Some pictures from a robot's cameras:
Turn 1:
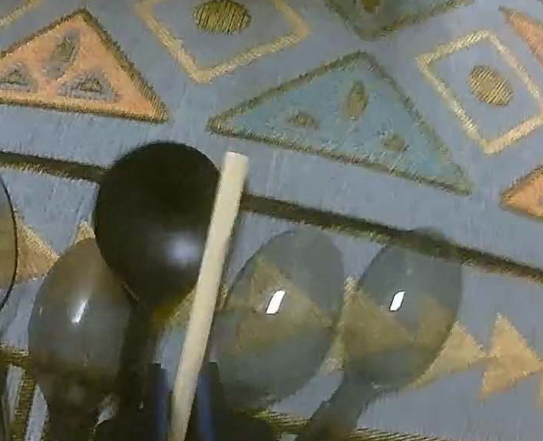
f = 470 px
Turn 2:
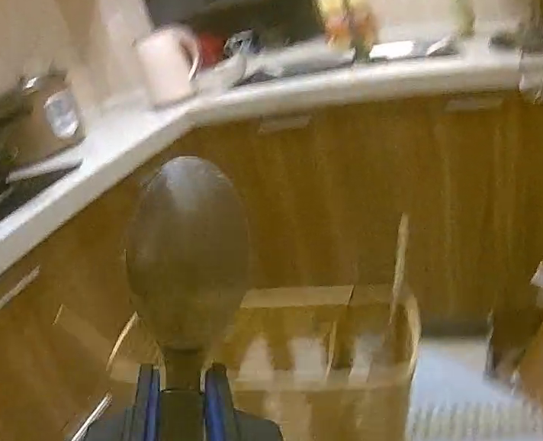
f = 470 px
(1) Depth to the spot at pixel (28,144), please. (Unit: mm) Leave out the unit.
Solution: 1226
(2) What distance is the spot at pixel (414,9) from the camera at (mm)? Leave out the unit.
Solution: 1492
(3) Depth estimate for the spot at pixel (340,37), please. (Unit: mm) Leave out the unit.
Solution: 1553
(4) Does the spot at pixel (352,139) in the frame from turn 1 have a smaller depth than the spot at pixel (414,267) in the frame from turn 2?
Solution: Yes
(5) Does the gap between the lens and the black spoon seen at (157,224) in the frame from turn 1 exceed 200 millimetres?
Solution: No
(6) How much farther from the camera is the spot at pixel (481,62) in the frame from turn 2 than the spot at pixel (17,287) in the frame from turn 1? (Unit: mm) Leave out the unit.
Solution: 912
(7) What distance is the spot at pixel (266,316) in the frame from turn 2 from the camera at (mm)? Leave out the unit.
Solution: 319
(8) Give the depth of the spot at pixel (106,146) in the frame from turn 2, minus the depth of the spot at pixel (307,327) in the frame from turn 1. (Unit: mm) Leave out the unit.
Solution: 1030
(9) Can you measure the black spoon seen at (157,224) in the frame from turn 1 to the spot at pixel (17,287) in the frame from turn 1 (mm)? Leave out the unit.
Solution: 51
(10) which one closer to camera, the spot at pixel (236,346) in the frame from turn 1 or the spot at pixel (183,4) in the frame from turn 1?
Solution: spot at pixel (236,346) in the frame from turn 1
